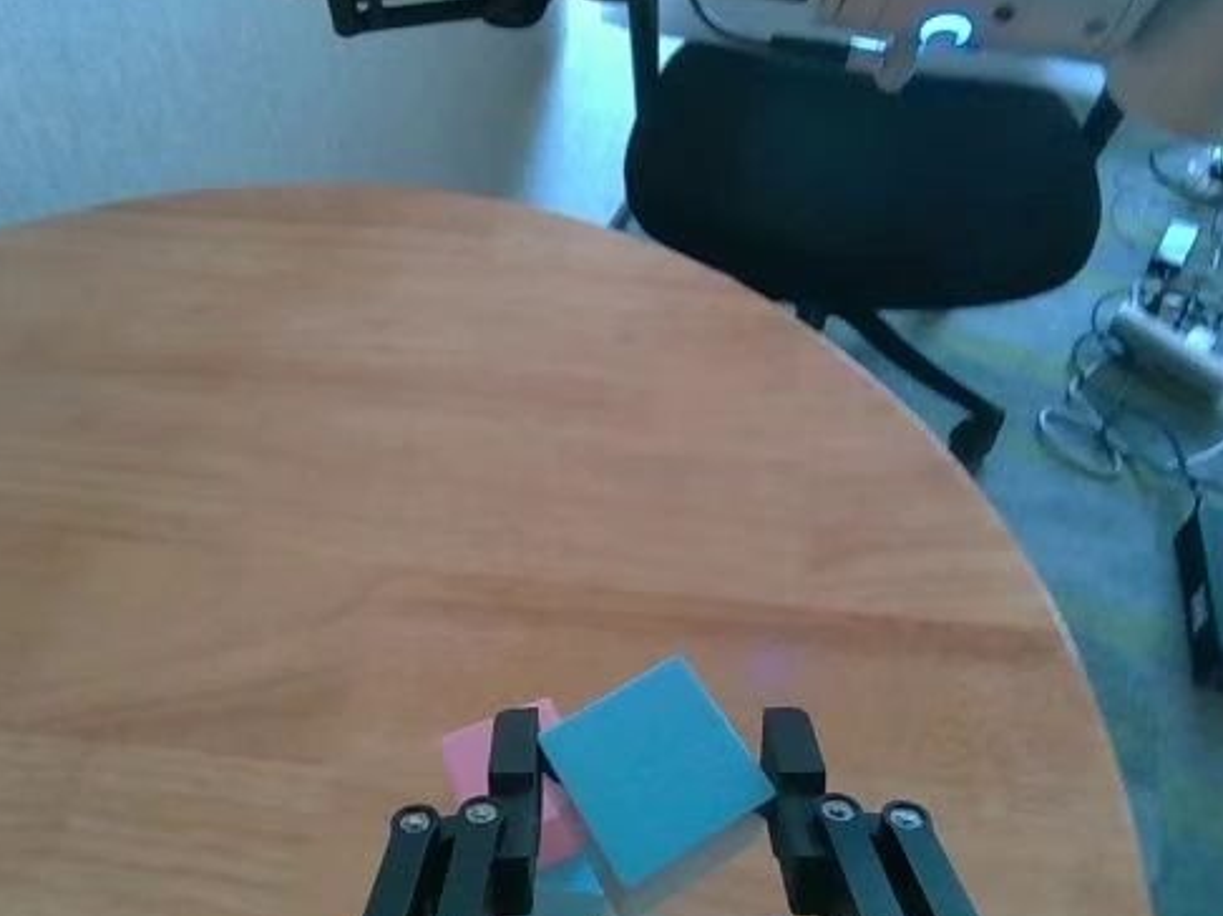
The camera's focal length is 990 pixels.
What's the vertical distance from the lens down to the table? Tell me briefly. It's 285 mm up.
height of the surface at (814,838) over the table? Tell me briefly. Its height is 140 mm.
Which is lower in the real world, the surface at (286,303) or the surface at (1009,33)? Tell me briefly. It's the surface at (286,303).
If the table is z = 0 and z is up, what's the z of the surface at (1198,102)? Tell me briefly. It's 148 mm up.
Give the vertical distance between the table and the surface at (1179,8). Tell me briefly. Its height is 173 mm.
